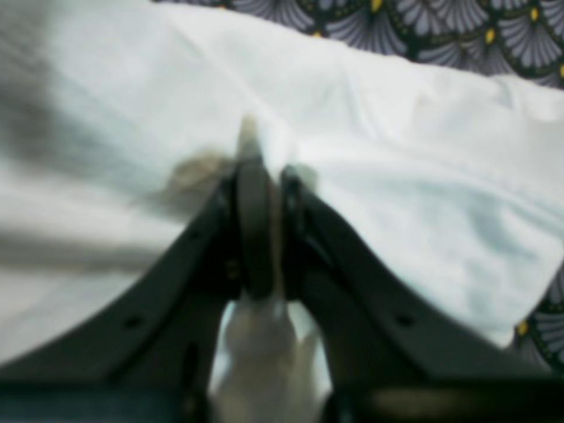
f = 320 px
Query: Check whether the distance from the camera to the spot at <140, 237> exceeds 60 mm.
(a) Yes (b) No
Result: (a) Yes
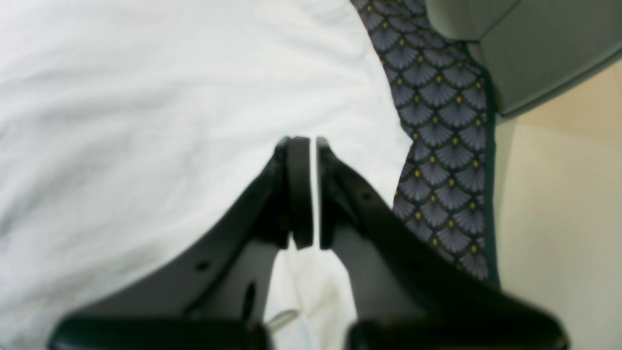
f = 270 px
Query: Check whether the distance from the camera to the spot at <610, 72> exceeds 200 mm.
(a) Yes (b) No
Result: (a) Yes
